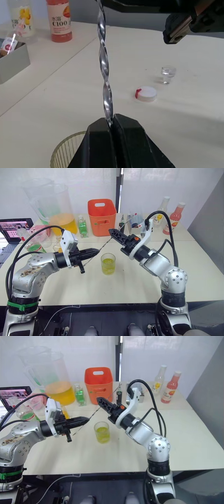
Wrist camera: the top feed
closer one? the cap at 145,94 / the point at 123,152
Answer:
The point at 123,152.
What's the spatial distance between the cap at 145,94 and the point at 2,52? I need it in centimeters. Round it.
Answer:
~31 centimeters.
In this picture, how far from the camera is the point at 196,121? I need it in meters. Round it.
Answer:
~0.36 meters.
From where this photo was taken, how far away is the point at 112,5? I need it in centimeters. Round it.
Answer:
~14 centimeters.
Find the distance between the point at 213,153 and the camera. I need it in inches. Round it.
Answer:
~12 inches.
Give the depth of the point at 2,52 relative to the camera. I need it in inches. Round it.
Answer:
~18 inches.
